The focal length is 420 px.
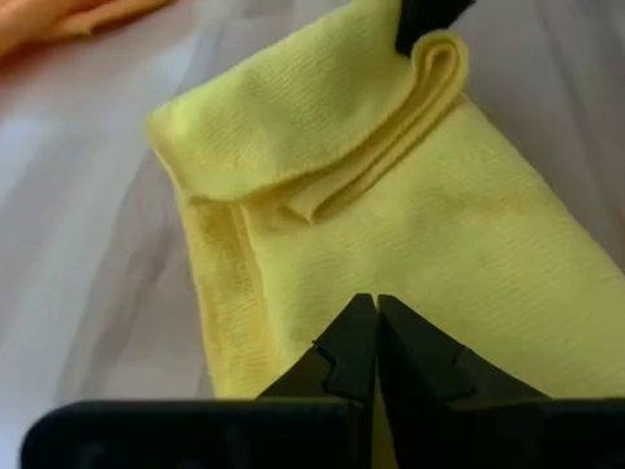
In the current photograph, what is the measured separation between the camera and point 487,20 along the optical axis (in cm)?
18.0

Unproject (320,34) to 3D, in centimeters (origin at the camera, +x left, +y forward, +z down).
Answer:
(-0.3, 14.2, -6.7)

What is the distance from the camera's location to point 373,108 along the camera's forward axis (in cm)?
14.0

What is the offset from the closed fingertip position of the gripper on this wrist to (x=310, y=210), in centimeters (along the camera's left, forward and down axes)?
(1.7, 2.2, -2.7)

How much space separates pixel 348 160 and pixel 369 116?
0.017 meters

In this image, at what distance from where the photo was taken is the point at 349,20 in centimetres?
14.2

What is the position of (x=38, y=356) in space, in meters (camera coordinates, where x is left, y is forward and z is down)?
(0.098, 0.154, 0.044)

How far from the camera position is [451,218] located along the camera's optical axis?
116mm

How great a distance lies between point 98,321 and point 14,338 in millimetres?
36

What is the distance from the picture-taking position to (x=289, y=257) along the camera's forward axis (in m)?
0.124

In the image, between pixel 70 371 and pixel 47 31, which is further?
pixel 47 31

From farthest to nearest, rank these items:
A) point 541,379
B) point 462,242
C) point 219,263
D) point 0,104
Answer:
1. point 0,104
2. point 219,263
3. point 462,242
4. point 541,379

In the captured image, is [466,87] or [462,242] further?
[466,87]

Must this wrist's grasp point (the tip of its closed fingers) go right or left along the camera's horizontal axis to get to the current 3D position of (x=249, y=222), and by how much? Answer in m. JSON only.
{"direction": "left", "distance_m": 0.036}

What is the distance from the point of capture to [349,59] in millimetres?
141

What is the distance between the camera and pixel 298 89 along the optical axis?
0.139 meters

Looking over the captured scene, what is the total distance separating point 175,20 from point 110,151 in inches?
4.30

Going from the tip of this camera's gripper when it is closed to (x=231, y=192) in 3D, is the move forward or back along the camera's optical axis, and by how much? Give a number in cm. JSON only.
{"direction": "forward", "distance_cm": 2.5}

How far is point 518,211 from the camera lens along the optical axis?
0.367ft

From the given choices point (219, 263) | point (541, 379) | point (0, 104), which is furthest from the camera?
point (0, 104)

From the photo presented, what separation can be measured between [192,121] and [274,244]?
5.1 centimetres

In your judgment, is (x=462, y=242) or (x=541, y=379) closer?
(x=541, y=379)

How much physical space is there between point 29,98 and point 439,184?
26.4cm

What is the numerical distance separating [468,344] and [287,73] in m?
0.101

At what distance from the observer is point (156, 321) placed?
0.483 ft

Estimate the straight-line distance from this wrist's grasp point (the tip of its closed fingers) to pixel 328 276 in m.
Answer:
0.016

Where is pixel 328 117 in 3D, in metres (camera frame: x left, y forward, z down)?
(-0.006, 0.139, -0.038)
